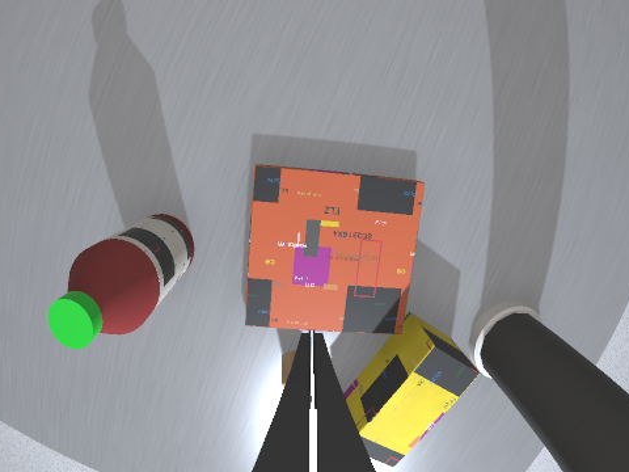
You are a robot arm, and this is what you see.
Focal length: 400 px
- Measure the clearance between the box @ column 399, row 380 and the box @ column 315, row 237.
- 0.4cm
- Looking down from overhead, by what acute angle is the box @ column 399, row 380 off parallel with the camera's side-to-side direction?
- 55°
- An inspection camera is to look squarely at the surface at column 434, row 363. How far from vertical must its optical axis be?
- 0°
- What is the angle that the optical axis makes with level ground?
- 78°
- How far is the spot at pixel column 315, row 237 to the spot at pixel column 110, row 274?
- 17.8cm
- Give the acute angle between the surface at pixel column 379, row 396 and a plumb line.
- 1°
